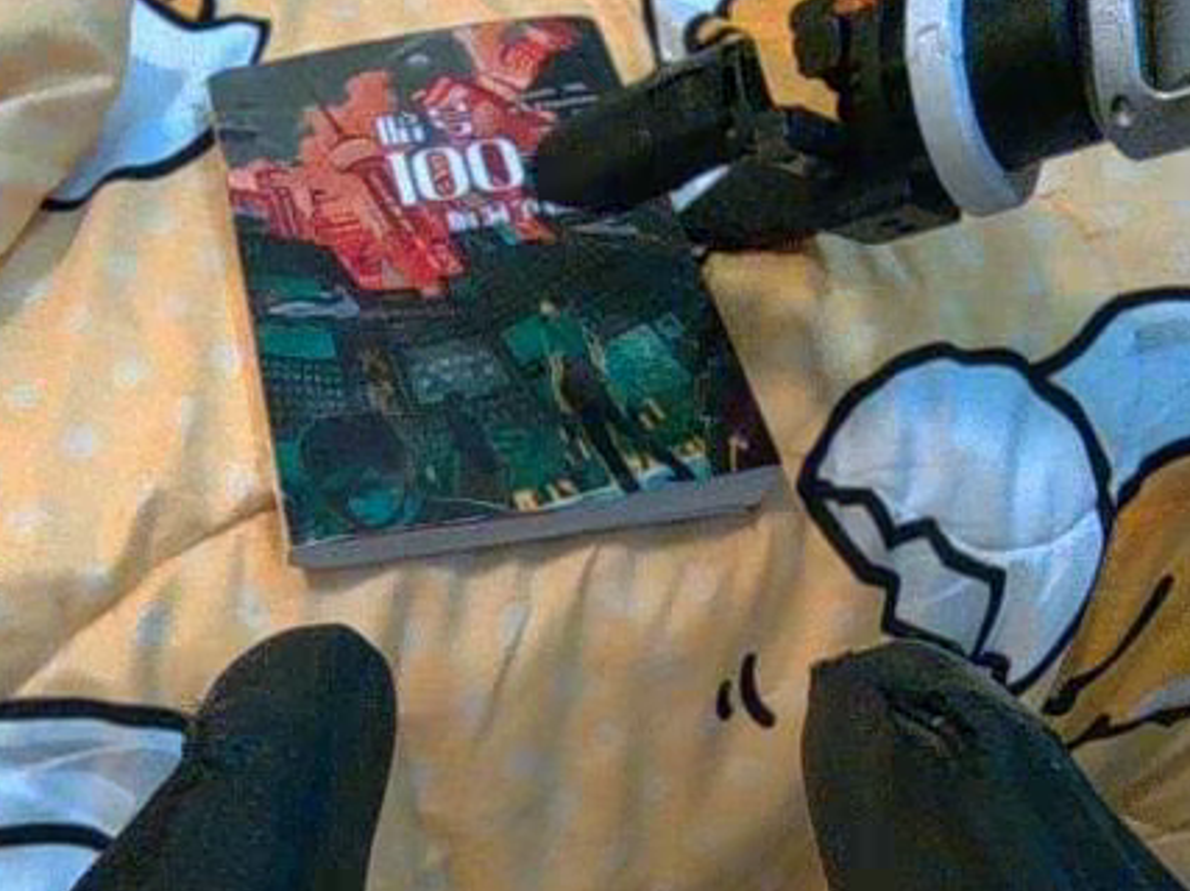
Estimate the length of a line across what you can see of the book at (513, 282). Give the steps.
Actual size ≈ 13.4 cm
Edges: (253, 327), (690, 253)
Size in pixels = √((690 - 253)² + (327 - 253)²) = 443 px
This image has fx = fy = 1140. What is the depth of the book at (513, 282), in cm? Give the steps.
Depth = focal length · actual size / size in pixels = 1140 · 13.4 / 443 = 34.5 cm
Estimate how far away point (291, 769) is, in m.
0.076
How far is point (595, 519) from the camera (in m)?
0.313
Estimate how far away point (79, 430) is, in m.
0.304
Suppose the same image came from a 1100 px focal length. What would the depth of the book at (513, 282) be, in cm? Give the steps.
Depth = focal length · actual size / size in pixels = 1100 · 13.4 / 443 = 33.3 cm
